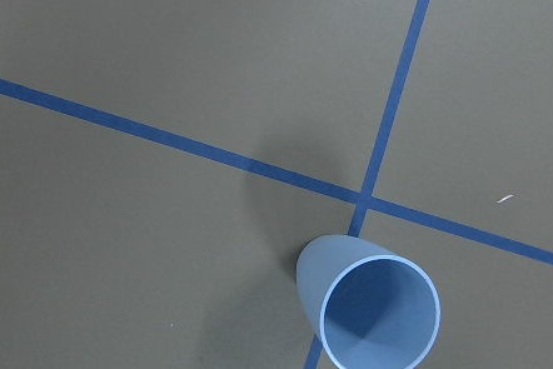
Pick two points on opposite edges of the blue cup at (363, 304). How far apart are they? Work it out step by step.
Physical size ≈ 7.7 cm
Endpoints: (314, 329), (424, 274)
Size in pixels = √((424 - 314)² + (329 - 274)²) = 123 px
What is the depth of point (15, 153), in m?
0.413
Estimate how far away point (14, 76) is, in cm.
41.2
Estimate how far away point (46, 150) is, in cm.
41.7
